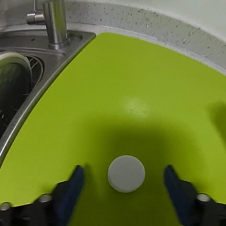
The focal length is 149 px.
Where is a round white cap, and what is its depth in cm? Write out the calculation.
Position in the image: (126, 177)
Edge pixels: (107, 177), (144, 170)
Size in the image = √((144 - 107)² + (177 - 170)²) = 38 px
True size ≈ 3.2 cm
Depth = focal length · true size / size in the image = 149 · 3.2 / 38 = 12.5 cm
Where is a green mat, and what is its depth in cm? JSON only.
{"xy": [147, 83], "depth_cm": 18.6}
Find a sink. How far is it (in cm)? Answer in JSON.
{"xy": [9, 117], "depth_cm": 15.2}
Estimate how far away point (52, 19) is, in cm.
16.3
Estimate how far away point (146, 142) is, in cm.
14.8
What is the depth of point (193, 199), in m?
0.074
